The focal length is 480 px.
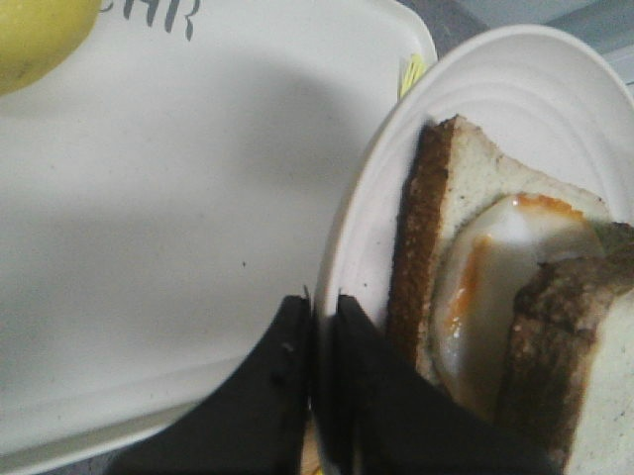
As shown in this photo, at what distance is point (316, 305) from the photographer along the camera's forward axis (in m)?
0.116

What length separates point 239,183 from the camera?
0.845 ft

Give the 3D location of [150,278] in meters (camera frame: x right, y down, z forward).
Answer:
(-0.074, 0.028, 0.214)

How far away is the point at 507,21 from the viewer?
59.1 cm

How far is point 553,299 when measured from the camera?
13.5 centimetres

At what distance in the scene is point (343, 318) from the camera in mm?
108

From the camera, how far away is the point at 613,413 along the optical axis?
132mm

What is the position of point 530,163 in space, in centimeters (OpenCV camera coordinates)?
(8.6, -2.1, 19.7)

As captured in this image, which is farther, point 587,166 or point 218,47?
point 218,47

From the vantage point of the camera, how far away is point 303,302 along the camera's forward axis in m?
0.118

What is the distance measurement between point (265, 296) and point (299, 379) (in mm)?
172

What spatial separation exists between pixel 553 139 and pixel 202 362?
0.181 metres

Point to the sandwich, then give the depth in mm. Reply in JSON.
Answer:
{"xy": [495, 298], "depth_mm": 147}

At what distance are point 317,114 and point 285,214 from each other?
74 millimetres

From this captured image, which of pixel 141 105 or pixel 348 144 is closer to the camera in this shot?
pixel 141 105

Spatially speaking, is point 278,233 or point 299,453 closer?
point 299,453

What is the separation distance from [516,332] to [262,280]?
5.71 inches

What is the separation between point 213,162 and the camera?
9.77 inches
